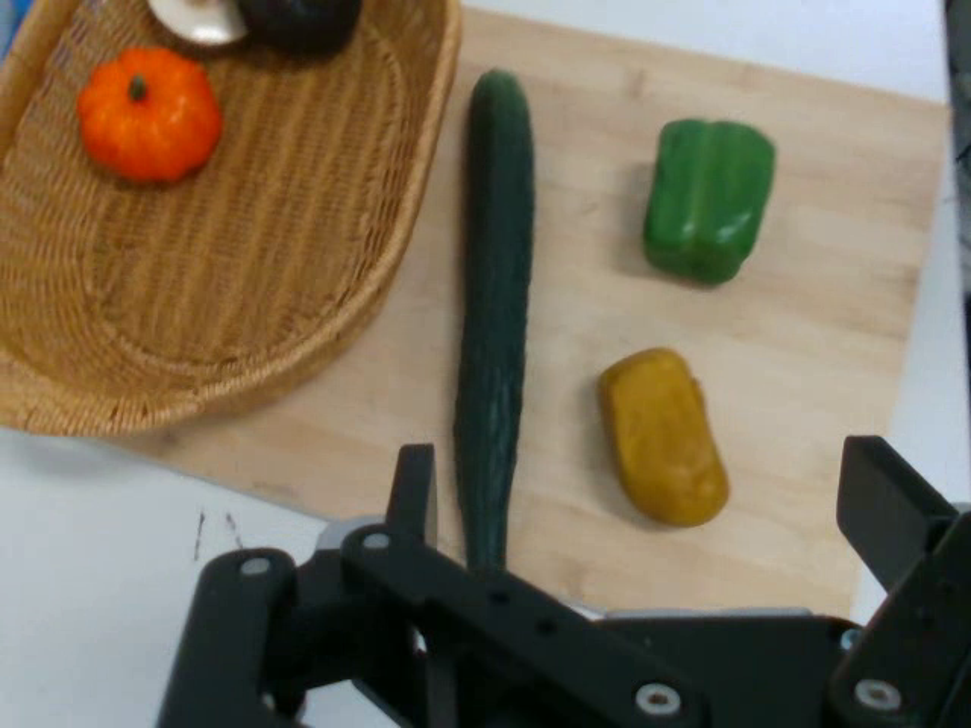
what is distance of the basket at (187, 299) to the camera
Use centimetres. 55.1 cm
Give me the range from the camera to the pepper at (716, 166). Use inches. 19.3 in
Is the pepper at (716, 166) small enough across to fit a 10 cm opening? yes
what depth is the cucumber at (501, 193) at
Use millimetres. 527 mm
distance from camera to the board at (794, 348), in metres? 0.514 m
